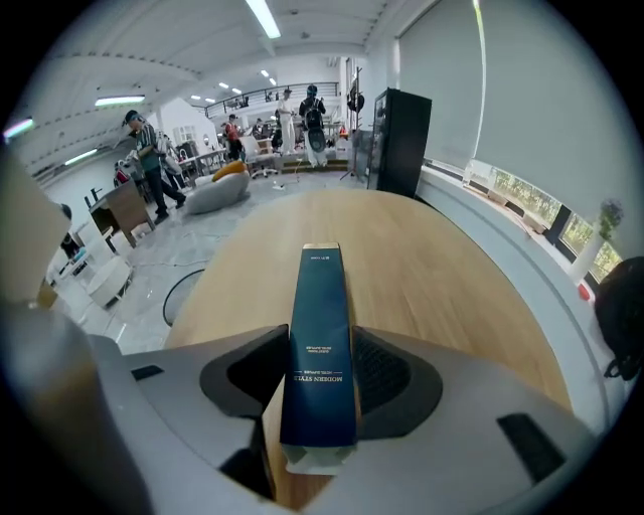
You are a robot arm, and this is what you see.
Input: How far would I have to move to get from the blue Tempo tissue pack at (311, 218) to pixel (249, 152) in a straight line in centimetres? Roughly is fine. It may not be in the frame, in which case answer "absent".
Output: absent
